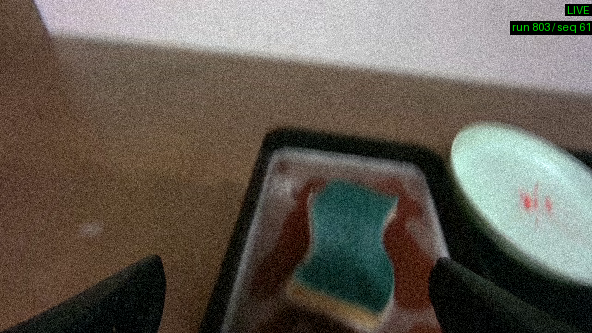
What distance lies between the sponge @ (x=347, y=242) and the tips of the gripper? 15.2 cm
